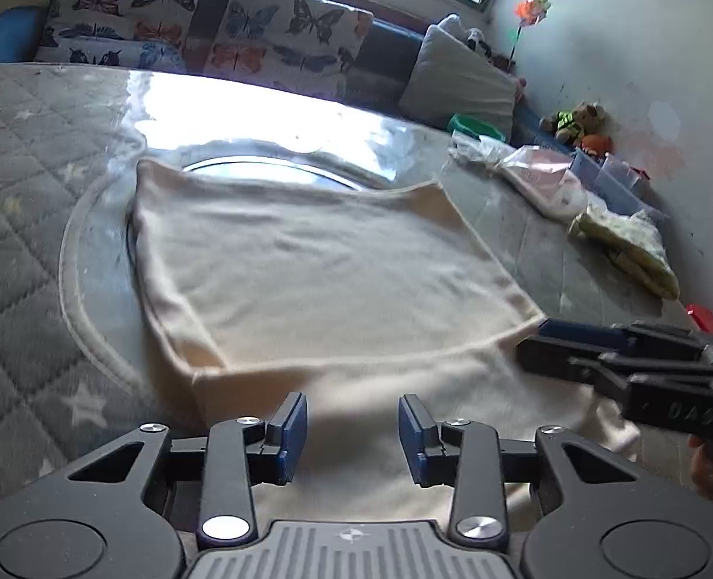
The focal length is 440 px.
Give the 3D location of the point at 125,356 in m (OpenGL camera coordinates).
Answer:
(-0.110, -0.032, -0.187)

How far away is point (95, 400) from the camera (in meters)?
0.164

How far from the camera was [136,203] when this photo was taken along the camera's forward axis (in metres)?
0.262

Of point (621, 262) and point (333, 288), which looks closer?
point (333, 288)

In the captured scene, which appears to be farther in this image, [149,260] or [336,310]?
[336,310]

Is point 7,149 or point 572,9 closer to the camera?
point 7,149

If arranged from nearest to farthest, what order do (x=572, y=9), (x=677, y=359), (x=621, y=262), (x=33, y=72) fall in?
(x=677, y=359), (x=33, y=72), (x=621, y=262), (x=572, y=9)

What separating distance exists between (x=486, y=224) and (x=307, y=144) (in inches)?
8.18

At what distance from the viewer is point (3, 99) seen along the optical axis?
0.317 metres

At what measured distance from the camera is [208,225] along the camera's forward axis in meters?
0.281

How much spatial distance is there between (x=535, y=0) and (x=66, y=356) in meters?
2.517

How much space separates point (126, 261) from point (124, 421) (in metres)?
0.108

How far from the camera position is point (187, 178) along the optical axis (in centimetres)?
30.4

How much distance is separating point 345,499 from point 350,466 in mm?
16

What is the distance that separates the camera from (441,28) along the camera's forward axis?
1.802m

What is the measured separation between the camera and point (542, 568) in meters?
0.048

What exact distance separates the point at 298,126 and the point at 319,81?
4.493 ft

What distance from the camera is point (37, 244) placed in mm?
211

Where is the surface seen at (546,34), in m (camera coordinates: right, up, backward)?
(1.108, 1.490, -2.051)

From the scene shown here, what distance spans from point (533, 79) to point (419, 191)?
231.2cm

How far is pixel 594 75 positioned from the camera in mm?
1798

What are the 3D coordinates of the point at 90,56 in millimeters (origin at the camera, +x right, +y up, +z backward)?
(-928, 824, -1158)

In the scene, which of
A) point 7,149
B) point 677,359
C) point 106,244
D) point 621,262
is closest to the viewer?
point 677,359
